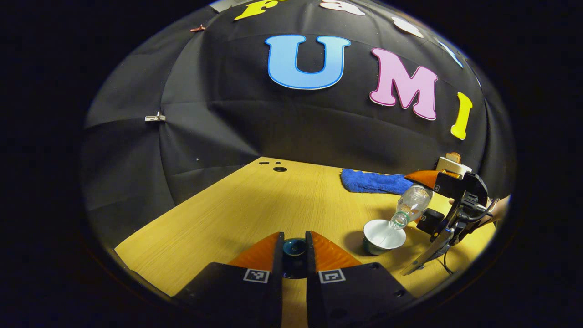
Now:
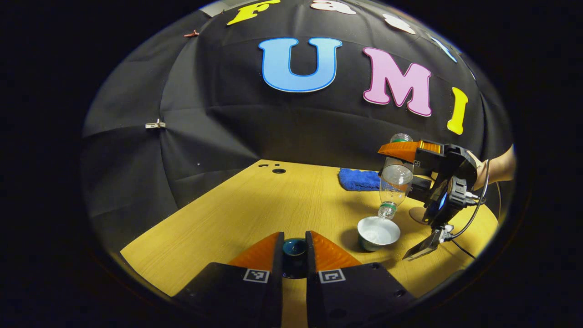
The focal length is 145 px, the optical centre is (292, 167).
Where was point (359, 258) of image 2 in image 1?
[360, 260]
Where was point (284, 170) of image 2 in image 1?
[285, 168]
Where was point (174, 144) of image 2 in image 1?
[173, 138]
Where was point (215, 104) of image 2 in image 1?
[217, 98]
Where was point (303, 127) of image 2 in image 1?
[306, 125]
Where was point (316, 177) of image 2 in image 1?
[318, 177]
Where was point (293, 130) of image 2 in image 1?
[296, 128]
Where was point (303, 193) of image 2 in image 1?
[305, 192]
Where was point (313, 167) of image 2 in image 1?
[315, 167]
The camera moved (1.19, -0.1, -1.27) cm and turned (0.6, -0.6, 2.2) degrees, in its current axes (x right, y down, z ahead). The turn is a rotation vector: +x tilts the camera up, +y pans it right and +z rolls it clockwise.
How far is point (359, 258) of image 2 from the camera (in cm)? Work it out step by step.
Match in image 1: (360, 260)
Lens distortion: too large to triangulate
Estimated depth ≈ 17.5 cm
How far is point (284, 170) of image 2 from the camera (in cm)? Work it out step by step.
Match in image 1: (285, 168)
Lens distortion: small
With the camera's turn undone = (285, 168) rotated by (-0.6, 0.6, -2.2) degrees = (287, 170)
Disparity in x = 287 - 284 = 3 px, too small to triangulate
Estimated depth ≈ 60.0 cm
